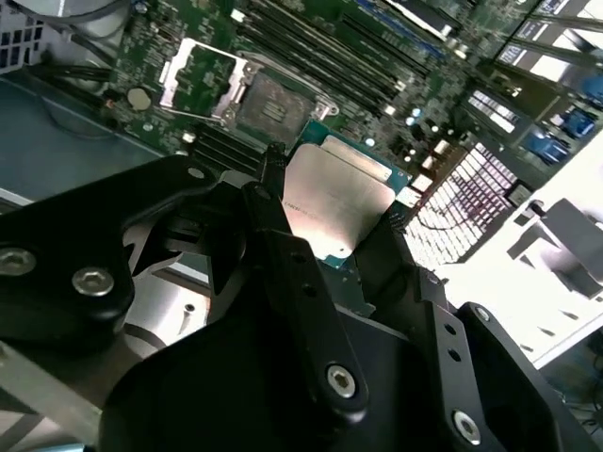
the spot at pixel column 308, row 113 z-depth: 34.7 cm
spatial distance the spot at pixel column 308, row 113 to the spot at pixel column 215, row 65: 9.2 cm
the spot at pixel column 570, row 283 to the spot at pixel column 134, row 394 dist: 52.9 cm
d(the spot at pixel column 144, row 153, the spot at pixel column 587, row 184): 46.1 cm
the spot at pixel column 215, row 65 range from camera: 32.7 cm
the spot at pixel column 144, row 153 depth from viewpoint: 36.0 cm
the spot at pixel column 268, row 159 depth (from camera): 13.6 cm
